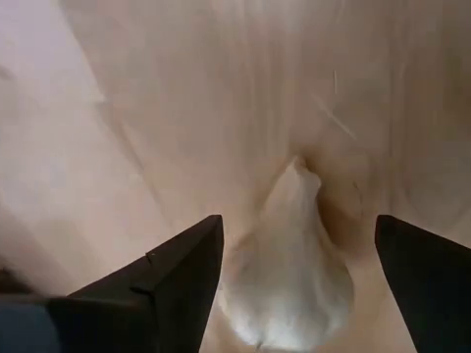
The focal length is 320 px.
- What depth does the camera see the white garlic bulb at (centimeters)? Just the number.
= 10.8
- The gripper should point straight at the white garlic bulb. How far must it move in each in-plane direction (centimeters)? Just the number. Count left and up as positive.
= 0.6, -0.9
